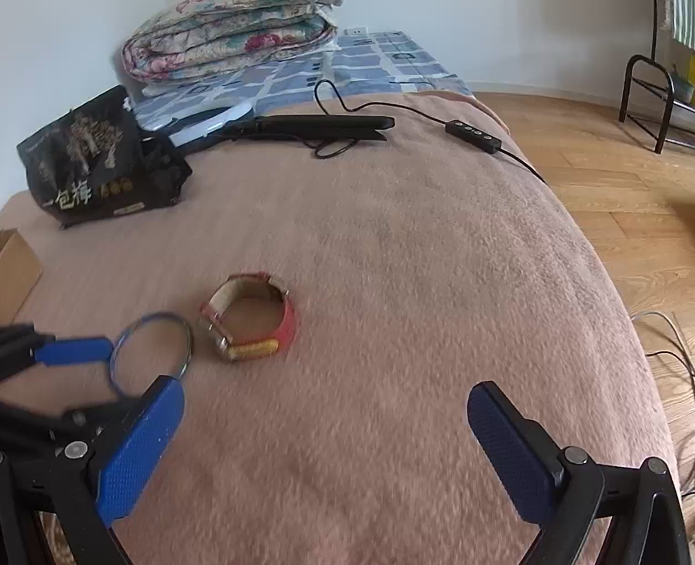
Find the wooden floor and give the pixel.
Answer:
[655, 237]

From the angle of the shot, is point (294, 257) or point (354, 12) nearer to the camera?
point (294, 257)

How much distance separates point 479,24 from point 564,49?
47.2 centimetres

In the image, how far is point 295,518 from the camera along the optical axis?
12.9 cm

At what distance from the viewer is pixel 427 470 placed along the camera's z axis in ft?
0.457

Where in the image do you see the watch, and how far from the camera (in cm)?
(251, 318), 20.9 cm

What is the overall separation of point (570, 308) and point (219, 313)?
0.227m

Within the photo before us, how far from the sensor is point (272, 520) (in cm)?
12.9

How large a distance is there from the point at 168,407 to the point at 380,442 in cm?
10.1

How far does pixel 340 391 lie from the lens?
17.3 centimetres

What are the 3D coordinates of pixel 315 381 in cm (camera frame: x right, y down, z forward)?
(-1.7, 5.3, 17.8)

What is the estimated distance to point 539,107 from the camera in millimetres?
1248

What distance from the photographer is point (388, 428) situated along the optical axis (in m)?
0.156

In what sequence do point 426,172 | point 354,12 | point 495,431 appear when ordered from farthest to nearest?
point 354,12 > point 426,172 > point 495,431

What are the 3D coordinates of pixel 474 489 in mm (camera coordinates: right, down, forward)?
(60, 94, 129)

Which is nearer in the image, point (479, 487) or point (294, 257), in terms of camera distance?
point (479, 487)

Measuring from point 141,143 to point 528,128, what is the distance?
4.279ft

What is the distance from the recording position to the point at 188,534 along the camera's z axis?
0.122 meters

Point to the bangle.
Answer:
(150, 357)

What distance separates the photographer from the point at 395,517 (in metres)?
0.126
